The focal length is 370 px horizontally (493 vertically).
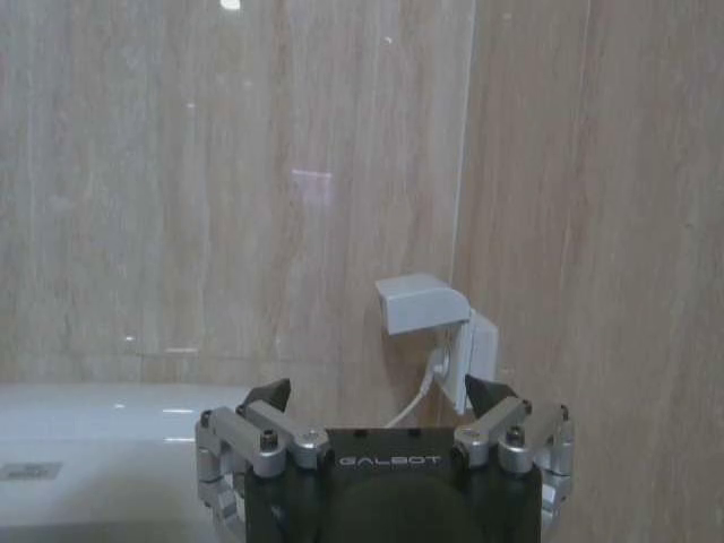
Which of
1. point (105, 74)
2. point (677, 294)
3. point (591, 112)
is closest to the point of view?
point (677, 294)

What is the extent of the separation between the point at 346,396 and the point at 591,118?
1.365 feet

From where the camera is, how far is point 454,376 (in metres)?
0.47

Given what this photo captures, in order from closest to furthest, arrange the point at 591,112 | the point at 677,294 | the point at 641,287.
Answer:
1. the point at 677,294
2. the point at 641,287
3. the point at 591,112

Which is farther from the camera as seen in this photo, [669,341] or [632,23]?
[632,23]

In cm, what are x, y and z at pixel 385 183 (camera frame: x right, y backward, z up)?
(3.1, -56.1, 10.8)

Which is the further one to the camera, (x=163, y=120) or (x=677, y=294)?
(x=163, y=120)

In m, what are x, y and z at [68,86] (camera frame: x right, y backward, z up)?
(-0.393, -0.476, 0.189)

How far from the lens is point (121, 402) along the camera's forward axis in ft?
1.29

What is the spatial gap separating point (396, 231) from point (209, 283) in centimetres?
28.3

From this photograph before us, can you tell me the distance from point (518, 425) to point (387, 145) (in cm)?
46.5

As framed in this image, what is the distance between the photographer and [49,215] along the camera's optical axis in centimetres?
48.2

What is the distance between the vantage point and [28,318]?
1.595 feet

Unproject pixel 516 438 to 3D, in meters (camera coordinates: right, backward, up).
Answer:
(0.053, -0.128, -0.043)

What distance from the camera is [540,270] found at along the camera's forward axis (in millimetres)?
391

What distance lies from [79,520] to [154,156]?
0.36 meters

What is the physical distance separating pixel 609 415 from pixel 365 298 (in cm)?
34.0

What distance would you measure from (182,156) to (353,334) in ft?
1.02

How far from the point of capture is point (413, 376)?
0.58m

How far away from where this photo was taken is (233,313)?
533mm

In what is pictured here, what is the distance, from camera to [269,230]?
0.53 m

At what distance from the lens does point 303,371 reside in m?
0.55

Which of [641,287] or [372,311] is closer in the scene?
[641,287]
